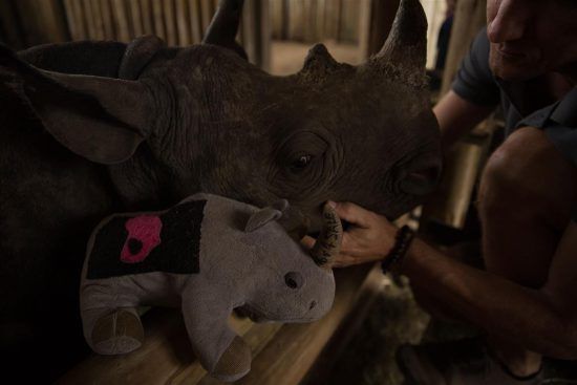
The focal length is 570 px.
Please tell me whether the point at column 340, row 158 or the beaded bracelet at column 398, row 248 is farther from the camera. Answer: The beaded bracelet at column 398, row 248.
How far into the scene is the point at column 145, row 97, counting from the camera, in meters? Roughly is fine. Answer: 0.55m.
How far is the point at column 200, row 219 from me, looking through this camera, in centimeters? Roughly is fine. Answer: 49cm.
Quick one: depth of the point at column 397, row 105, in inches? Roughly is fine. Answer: 23in.
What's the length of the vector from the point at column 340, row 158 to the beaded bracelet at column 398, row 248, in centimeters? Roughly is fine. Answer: 18cm.
